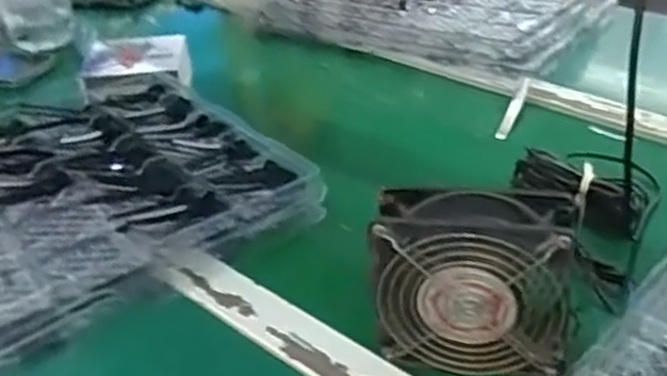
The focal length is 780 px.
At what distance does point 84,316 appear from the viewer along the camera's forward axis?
55.7cm

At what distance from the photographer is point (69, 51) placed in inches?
42.93

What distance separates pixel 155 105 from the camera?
31.31 inches

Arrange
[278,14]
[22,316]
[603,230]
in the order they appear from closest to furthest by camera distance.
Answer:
1. [22,316]
2. [603,230]
3. [278,14]

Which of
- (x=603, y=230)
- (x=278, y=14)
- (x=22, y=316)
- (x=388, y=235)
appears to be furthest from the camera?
(x=278, y=14)

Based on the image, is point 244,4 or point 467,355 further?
point 244,4

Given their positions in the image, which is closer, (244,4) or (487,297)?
(487,297)

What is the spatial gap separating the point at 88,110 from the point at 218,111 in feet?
0.42

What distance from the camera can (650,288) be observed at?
48.1 centimetres

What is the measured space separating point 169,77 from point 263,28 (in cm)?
29.0

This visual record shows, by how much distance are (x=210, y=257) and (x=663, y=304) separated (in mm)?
327

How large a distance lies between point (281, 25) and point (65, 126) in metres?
0.40

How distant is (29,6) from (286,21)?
0.35 m

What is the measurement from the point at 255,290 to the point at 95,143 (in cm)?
24.2

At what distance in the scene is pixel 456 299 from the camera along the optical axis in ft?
1.55

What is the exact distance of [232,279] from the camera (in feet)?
1.96

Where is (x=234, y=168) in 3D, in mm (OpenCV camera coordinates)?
(-82, -16, 663)

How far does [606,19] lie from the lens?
1.01 m

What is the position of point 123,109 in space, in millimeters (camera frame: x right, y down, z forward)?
(-207, -78, 789)

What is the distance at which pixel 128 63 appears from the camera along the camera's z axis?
88.1cm

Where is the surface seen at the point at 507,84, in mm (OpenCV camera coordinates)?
(203, -120, 888)

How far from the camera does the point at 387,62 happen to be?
1014 mm

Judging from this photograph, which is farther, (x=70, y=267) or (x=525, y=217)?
(x=70, y=267)
